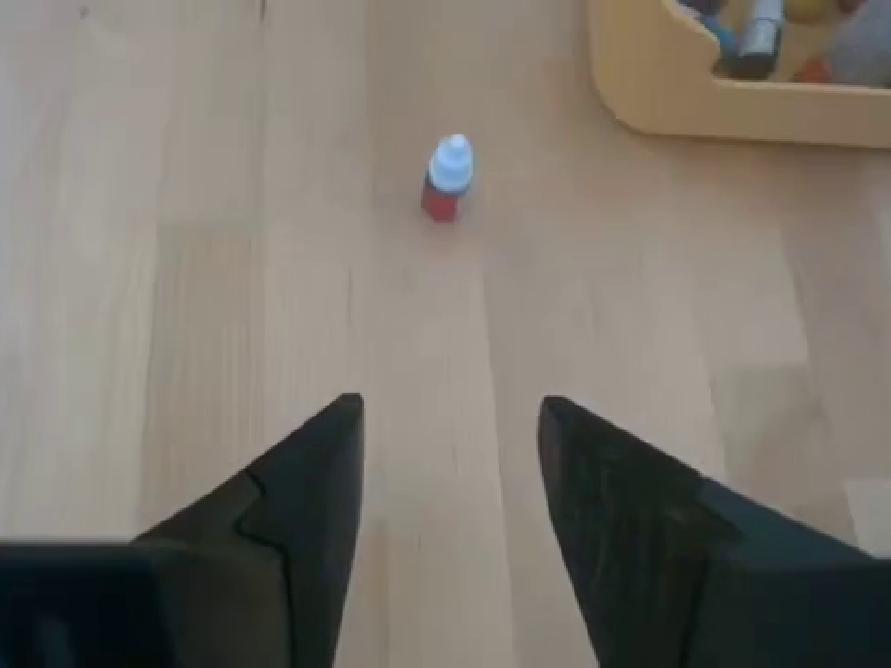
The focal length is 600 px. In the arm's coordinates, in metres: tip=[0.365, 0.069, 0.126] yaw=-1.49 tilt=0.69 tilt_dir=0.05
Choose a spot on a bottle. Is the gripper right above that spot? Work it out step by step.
Bottle: at (446, 180)
Going straight down, the gripper lands at: (412, 493)
Gap right in the picture ~ 0.012 m
Gap up in the picture ~ 0.116 m
Picture right, in the arm's axes = (cos(yaw), sin(yaw)) = (cos(-1.49), sin(-1.49)) = (0.081, -0.997)
Picture up, in the arm's axes = (-sin(yaw), cos(yaw)) = (0.997, 0.081)
Move = gap right * picture right + gap up * picture up = 0.012 * (0.081, -0.997) + 0.116 * (0.997, 0.081) = (0.117, -0.003) m
Target = tip + move = (0.365, 0.069) + (0.117, -0.003) = (0.482, 0.066) m
Distance to move = sqrt(0.117**2 + (-0.003)**2) = 0.117 m
Lined up (within 0.02 m)? 0.117 >= 0.02, so no
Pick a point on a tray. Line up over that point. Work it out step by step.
Tray: at (765, 102)
Going straight down, the gripper lands at: (412, 493)
Gap right in the picture ~ 0.139 m
Gap up in the picture ~ 0.147 m
Picture right, in the arm's axes = (cos(yaw), sin(yaw)) = (cos(-1.49), sin(-1.49)) = (0.081, -0.997)
Picture up, in the arm's axes = (-sin(yaw), cos(yaw)) = (0.997, 0.081)
Move = gap right * picture right + gap up * picture up = 0.139 * (0.081, -0.997) + 0.147 * (0.997, 0.081) = (0.158, -0.127) m
Target = tip + move = (0.365, 0.069) + (0.158, -0.127) = (0.523, -0.058) m
Distance to move = sqrt(0.158**2 + (-0.127)**2) = 0.203 m
Lined up to begin with (within 0.02 m)? 0.203 >= 0.02, so no
